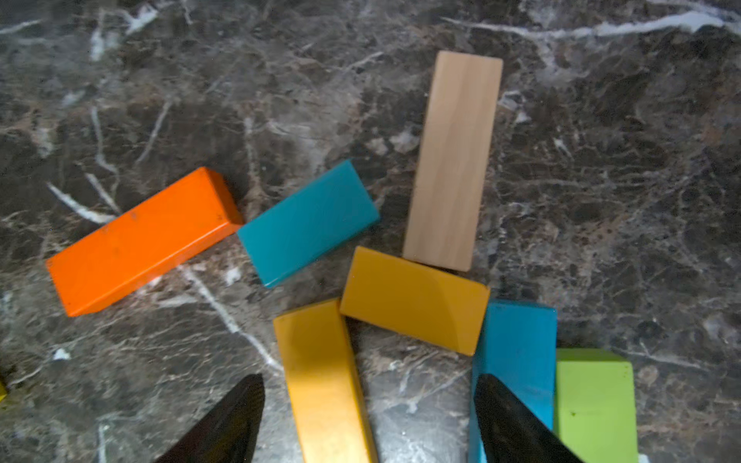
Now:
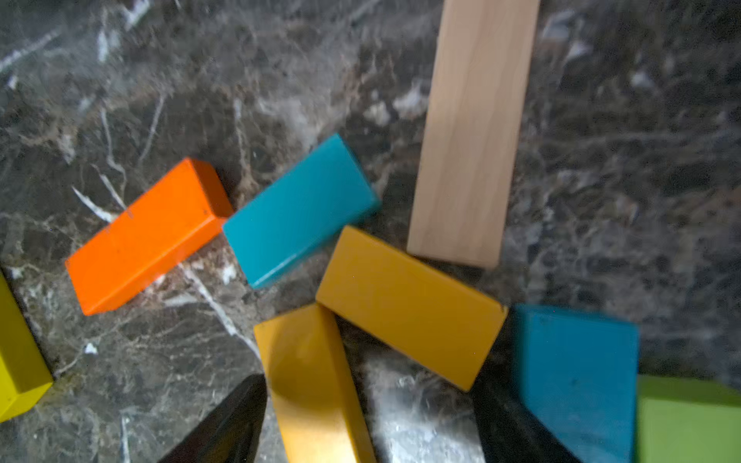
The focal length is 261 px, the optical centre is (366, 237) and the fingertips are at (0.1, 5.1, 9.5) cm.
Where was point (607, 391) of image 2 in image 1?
[538, 357]
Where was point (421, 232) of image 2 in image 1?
[414, 243]
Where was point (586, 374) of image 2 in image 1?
[525, 346]
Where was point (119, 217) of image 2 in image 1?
[117, 218]
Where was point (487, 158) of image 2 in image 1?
[464, 189]
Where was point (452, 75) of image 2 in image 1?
[441, 125]
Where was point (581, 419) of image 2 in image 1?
[523, 378]
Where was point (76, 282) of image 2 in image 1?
[61, 283]
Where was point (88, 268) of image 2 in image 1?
[78, 268]
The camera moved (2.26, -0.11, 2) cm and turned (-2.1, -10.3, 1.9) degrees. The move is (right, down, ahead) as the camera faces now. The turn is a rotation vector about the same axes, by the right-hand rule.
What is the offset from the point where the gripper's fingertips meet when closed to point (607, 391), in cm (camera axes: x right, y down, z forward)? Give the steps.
In image 1: (538, 357)
Lens distortion: small
With the camera's turn undone = (538, 357) rotated by (2.1, 10.3, -1.9) degrees = (616, 356)
Disparity in y = 356 − 391 = -35 px
Pixels from centre = 356 − 237 = 119 px
Depth = (focal length × move down − pixels from centre × move ahead) / disparity = (261 × (-0.11) − 119 × 2) / (-35) = (-28.71 − 238) / (-35) = -266.71 / (-35) = 7.6 cm
Right of the camera ≈ 7.1 cm
Down from the camera ≈ 4.2 cm
Offset = (right, down, depth) − fingertips = (7.1, 4.2, 7.6) − (0.1, 5.1, 9.5) = (7.0, -0.9, -1.9) cm
Is that point where the fingertips would close? no
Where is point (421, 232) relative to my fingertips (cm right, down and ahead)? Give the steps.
In image 1: (414, 243)
Lens distortion: small
With the camera's turn undone = (414, 243) rotated by (2.1, 10.3, -1.9) degrees = (465, 231)
Disparity in x = 465 − 421 = 44 px
Pixels from centre = 465 − 366 = 99 px
Depth = (focal length × move right − pixels from centre × move ahead) / disparity = (261 × 2.26 − 99 × 2) / 44 = (589.86 − 198) / 44 = 391.86 / 44 = 8.9 cm
Right of the camera = (x − centre x) × depth / focal length = (421 − 366) × 8.9 / 261 = 1.9 cm
Down from the camera = (y − centre y) × depth / focal length = (232 − 237) × 8.9 / 261 = -0.2 cm
Offset = (right, down, depth) − fingertips = (1.9, -0.2, 8.9) − (0.1, 5.1, 9.5) = (1.8, -5.3, -0.6) cm
Is that point where the fingertips would close? no
